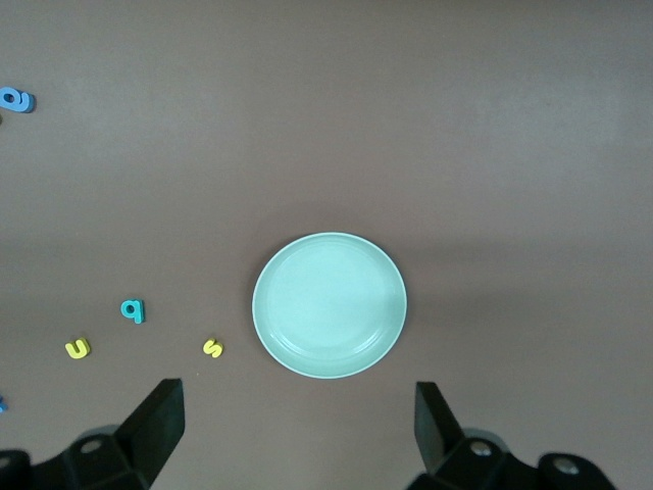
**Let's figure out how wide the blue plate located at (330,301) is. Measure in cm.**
About 19.9 centimeters

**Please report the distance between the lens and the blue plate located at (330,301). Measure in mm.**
About 529 millimeters

